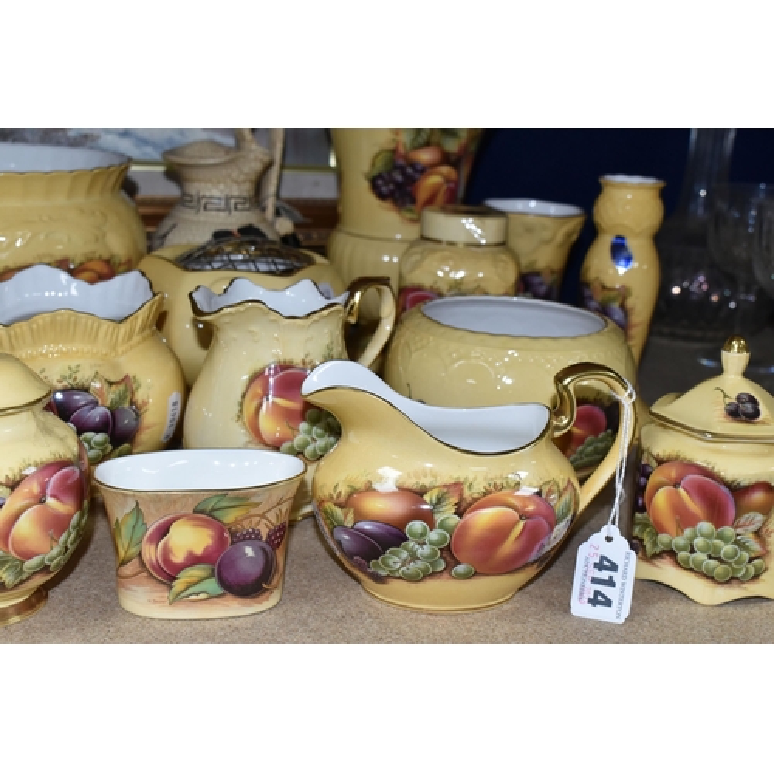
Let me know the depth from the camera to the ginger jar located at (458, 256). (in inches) Approx. 38.9 inches
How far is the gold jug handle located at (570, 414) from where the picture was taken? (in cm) Approx. 79.8 centimetres
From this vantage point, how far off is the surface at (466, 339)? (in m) Approx. 0.877 metres
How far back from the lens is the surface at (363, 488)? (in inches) Approx. 30.7 inches
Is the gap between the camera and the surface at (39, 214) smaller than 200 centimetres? Yes
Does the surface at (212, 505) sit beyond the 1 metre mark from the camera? No
